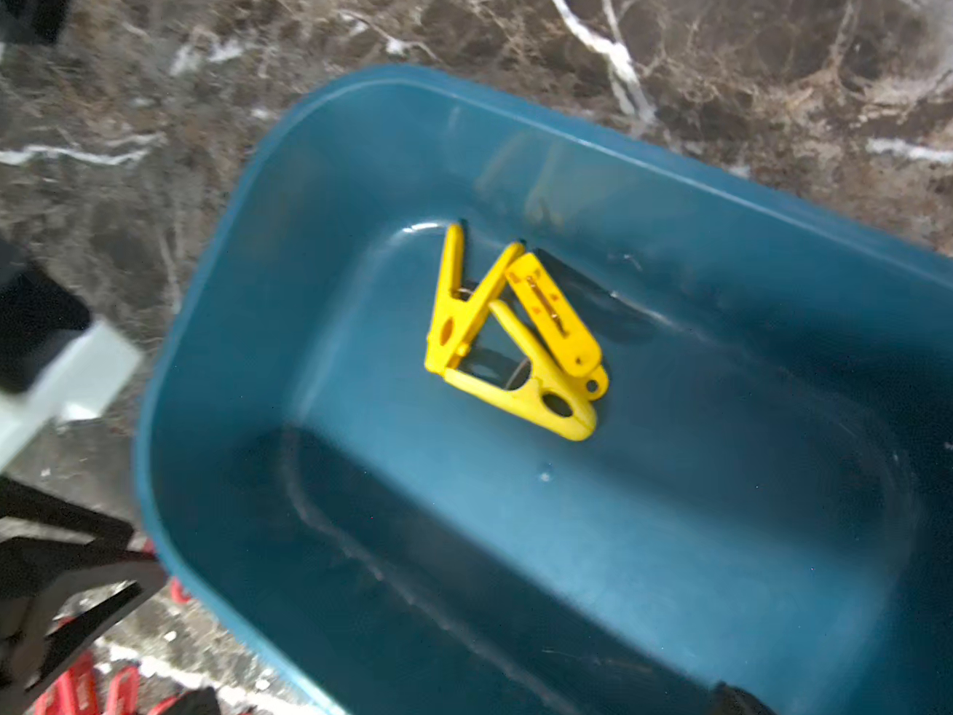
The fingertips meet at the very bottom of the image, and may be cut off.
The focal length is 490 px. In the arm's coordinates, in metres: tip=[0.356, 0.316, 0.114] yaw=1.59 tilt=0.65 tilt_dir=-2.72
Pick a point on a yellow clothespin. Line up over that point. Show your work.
Yellow clothespin: at (459, 317)
Spot straight below the gripper: (533, 607)
Error right in the picture ≈ -0.024 m
Error up in the picture ≈ 0.102 m
Picture right, in the arm's axes = (cos(yaw), sin(yaw)) = (cos(1.59), sin(1.59)) = (-0.019, 1.000)
Picture up, in the arm's axes = (-sin(yaw), cos(yaw)) = (-1.000, -0.019)
Move = error right * picture right + error up * picture up = -0.024 * (-0.019, 1.000) + 0.102 * (-1.000, -0.019) = (-0.102, -0.026) m
Target = tip + move = (0.356, 0.316) + (-0.102, -0.026) = (0.254, 0.290) m
Distance to move = sqrt((-0.102)^2 + (-0.026)^2) = 0.105 m
Lined up before the move (within 0.02 m)? 0.105 >= 0.02, so no
